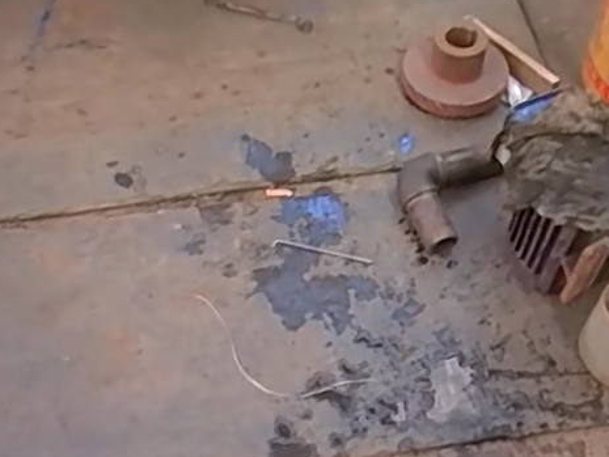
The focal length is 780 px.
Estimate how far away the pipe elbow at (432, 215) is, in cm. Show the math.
Opposite edges: (434, 152), (434, 254)
Real size ~ 14.6 cm
Size in pixels = 254 - 152 = 102 px
Depth = focal length * real size / size in pixels = 780 * 14.6 / 102 = 111.6 cm
